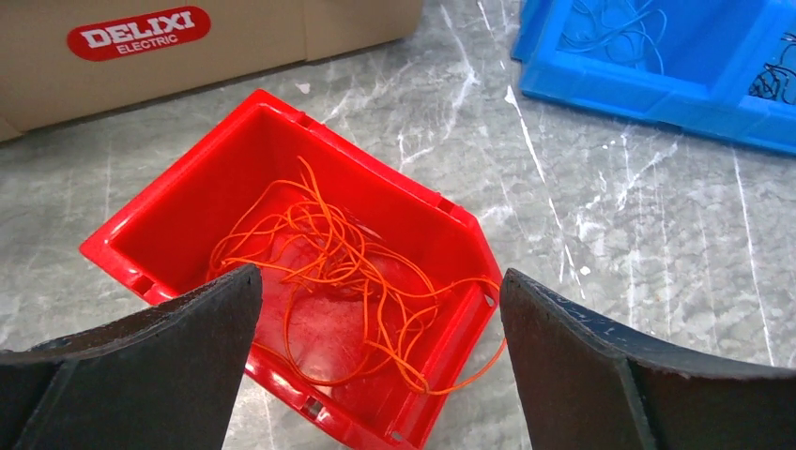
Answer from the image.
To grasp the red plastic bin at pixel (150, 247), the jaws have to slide left.
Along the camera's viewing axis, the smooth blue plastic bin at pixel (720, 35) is 12.3 inches out.
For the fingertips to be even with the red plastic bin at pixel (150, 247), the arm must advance 1.4 inches.
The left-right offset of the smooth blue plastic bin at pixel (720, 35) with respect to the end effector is 10.0 inches right.
